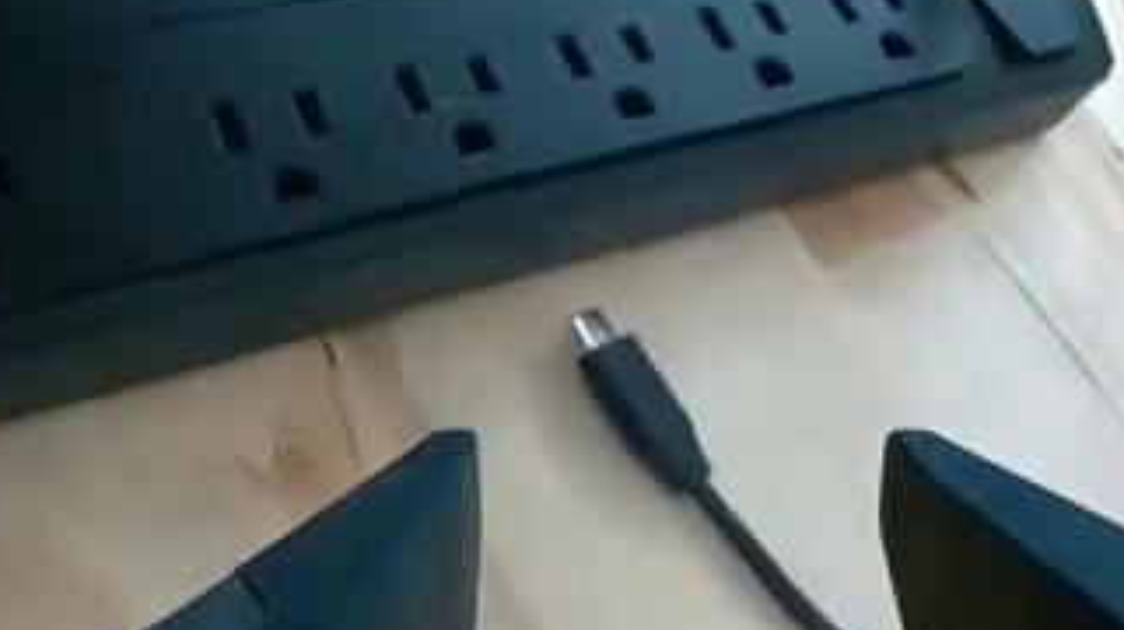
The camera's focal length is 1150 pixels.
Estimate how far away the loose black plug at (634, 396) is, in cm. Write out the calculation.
Actual size ≈ 3.8 cm
Edge pixels: (581, 312), (694, 489)
Size in pixels = √((694 - 581)² + (489 - 312)²) = 210 px
Distance from the camera = focal length × actual size / size in pixels = 1150 × 3.8 / 210 = 20.8 cm
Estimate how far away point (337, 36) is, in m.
0.198
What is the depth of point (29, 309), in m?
0.161
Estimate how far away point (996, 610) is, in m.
0.084
